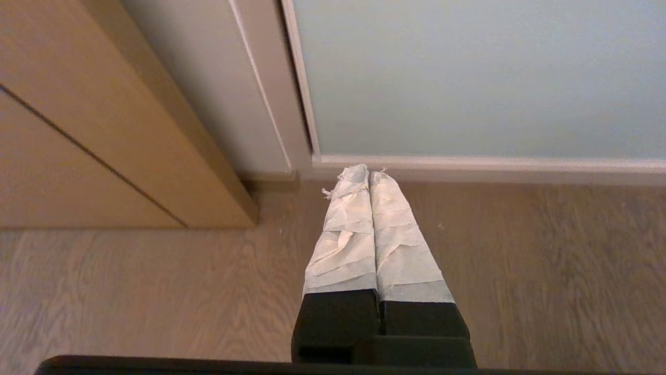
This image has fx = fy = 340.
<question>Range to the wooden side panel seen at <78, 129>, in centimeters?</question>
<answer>The depth is 40.7 centimeters.</answer>
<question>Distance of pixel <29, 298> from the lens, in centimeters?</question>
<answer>Estimated at 68.7 centimeters.</answer>
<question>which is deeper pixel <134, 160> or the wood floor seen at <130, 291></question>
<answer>The more distant is the wood floor seen at <130, 291>.</answer>
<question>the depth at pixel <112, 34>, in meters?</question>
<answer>Roughly 0.292 meters.</answer>
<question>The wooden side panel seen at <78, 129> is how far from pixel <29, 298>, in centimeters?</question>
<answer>51.1 centimeters</answer>
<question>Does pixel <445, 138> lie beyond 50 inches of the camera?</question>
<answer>No.</answer>
